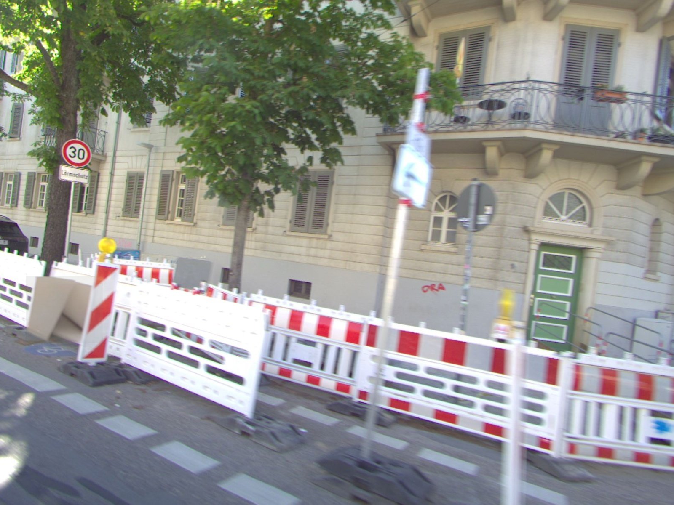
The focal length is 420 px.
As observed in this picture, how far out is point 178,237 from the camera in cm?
1385

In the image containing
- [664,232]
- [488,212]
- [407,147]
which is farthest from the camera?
[664,232]

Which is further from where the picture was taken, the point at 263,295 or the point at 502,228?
the point at 263,295

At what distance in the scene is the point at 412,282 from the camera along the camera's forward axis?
10.2 metres

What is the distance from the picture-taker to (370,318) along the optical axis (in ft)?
33.9

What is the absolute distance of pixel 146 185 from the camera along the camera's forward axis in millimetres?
14694

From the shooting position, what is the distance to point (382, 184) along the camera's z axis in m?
10.5

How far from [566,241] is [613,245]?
1.07 metres

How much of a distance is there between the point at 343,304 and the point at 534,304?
14.5ft

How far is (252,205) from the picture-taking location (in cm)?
724

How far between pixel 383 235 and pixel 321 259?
185 centimetres

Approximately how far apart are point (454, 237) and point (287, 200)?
15.4 ft

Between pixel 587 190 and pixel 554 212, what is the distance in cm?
207

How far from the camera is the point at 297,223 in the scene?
1165 cm

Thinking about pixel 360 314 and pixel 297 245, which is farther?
pixel 297 245

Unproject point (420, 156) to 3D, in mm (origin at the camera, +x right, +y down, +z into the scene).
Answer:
(636, -708, 3241)

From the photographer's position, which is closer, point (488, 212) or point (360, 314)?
point (488, 212)

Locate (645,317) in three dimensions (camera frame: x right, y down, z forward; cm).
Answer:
(722, 149, 1009)

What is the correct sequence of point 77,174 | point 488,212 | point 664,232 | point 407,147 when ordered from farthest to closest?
1. point 664,232
2. point 77,174
3. point 488,212
4. point 407,147

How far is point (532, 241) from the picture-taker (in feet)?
30.6

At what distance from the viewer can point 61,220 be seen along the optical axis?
1004 cm

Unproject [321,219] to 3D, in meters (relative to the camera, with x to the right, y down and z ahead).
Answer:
(-0.44, -0.86, 11.28)

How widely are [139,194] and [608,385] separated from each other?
15614mm
